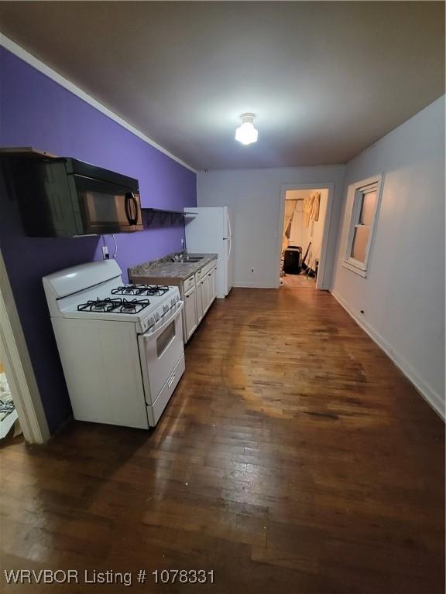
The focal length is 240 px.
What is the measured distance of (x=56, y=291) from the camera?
1.56m

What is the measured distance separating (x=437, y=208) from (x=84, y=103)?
3041 mm

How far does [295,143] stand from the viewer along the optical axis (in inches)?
125

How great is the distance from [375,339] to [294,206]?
17.4 ft

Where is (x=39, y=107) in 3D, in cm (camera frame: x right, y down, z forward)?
(-117, -121, 151)

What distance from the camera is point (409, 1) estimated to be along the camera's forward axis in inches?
42.9

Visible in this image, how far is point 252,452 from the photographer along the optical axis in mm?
1608

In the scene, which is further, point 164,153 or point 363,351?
point 164,153

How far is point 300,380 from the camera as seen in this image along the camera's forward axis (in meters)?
2.31

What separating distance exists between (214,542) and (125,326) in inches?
48.5

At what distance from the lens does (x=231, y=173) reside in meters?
4.86

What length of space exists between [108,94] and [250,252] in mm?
3744

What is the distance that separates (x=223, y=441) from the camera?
1.69 meters

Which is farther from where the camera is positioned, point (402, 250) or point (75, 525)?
point (402, 250)

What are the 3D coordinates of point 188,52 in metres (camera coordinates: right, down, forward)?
(-0.21, -1.46, 1.41)

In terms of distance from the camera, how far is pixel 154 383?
1.73 meters

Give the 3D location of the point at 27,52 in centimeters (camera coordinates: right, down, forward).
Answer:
(-116, -145, 141)

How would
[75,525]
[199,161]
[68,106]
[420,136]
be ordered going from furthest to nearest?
[199,161] > [420,136] > [68,106] > [75,525]

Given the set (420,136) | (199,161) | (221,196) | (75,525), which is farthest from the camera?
(221,196)

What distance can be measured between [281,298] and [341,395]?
2724 mm

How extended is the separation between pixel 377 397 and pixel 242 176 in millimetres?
4434

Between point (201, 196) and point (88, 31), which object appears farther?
point (201, 196)

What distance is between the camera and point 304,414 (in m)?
1.92
